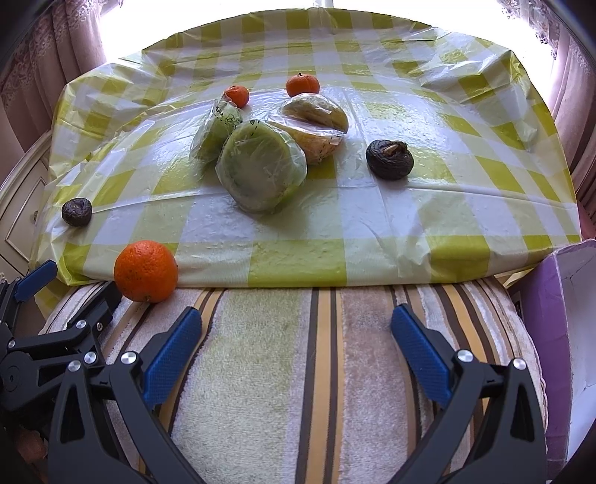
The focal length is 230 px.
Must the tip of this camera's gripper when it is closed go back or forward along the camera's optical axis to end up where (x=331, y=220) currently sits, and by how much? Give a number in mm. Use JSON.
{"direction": "forward", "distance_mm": 19}

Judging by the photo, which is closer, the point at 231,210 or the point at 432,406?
the point at 432,406

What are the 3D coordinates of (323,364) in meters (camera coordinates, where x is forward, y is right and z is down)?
(0.089, 0.011, 0.051)

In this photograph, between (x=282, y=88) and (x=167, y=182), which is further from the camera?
(x=282, y=88)

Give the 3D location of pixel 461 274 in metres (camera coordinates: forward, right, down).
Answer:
(0.127, 0.112, 0.020)

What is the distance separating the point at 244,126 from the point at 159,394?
0.142 metres

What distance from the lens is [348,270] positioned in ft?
0.419

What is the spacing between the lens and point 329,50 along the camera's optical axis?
0.382m

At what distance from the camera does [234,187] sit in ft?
0.488

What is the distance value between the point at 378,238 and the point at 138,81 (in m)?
0.603

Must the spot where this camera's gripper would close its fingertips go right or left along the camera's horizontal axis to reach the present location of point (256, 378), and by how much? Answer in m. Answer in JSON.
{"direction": "left", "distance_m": 0.018}

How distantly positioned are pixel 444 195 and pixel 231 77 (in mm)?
482

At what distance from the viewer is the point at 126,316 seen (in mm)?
111

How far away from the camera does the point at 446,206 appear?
0.487 ft

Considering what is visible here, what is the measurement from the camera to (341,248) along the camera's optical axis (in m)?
0.136

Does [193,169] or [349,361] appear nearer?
[349,361]

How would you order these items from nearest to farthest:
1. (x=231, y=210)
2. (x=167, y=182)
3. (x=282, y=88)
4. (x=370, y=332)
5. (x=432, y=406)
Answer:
(x=432, y=406) → (x=370, y=332) → (x=231, y=210) → (x=167, y=182) → (x=282, y=88)

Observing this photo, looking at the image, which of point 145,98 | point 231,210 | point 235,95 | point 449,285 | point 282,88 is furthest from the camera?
point 145,98

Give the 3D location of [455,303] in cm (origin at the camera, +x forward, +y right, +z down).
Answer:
(11.5, 9.9, 3.6)

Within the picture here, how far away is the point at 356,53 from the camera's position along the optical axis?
37.1cm

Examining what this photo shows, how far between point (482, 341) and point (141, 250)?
0.663ft

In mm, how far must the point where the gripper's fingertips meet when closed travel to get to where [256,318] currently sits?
29

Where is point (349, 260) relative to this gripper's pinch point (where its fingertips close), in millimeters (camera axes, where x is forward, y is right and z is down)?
(2, 29, -28)

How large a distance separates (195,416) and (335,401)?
6.1 cm

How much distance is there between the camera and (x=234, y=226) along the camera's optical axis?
15.2 centimetres

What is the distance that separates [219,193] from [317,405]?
6.27 inches

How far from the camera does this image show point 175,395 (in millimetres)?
78
